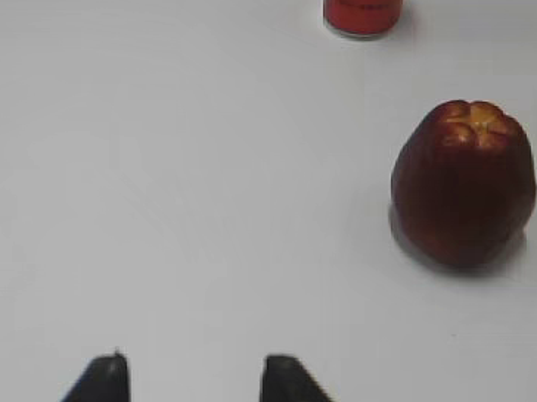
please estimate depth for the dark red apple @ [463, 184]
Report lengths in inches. about 13.4 in
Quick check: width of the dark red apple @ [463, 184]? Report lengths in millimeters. about 68 mm
